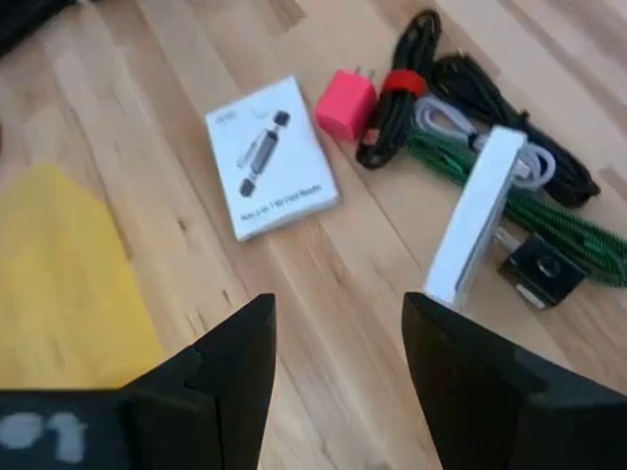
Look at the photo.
<question>Identify which of the white box at (473, 214) and the tiny black block at (544, 266) is farther from the gripper's fingertips.
[1] the white box [2] the tiny black block</question>
<answer>[2]</answer>
<question>Would moving the gripper left take it toward the white square packet at (273, 156)?
[1] Yes [2] No</question>
<answer>[1]</answer>
<question>relative to the camera, is the white box at (473, 214) farther or closer than the white square packet at (273, 156)?
[1] farther [2] closer</question>
<answer>[2]</answer>
